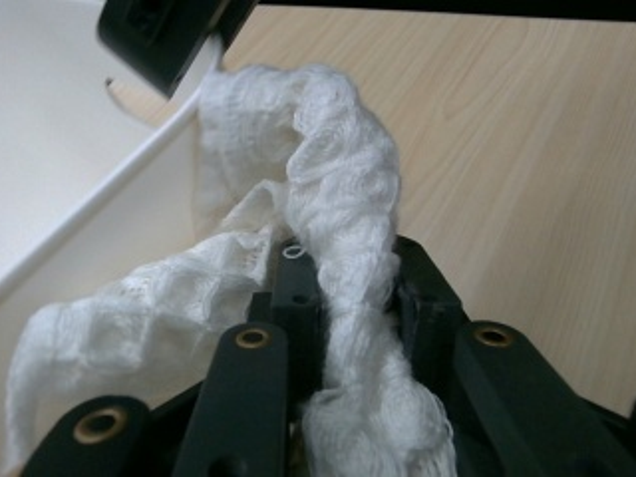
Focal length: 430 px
Question: Locate the white crinkled cloth with one point.
Answer: (342,199)

Question: Need depth of point (201,84) from the camera. Tell me briefly.
Answer: I'd estimate 4.1 in.

Question: distance between point (179,68) and point (533,235)? Tell me briefly.
Answer: That's roughly 7.5 in.

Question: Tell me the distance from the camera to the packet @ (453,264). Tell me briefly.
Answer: No packet in view, so I can't say.

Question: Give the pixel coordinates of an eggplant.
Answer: I can't see the eggplant here.

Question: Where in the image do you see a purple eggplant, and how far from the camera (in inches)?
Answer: I can't spot any purple eggplant.

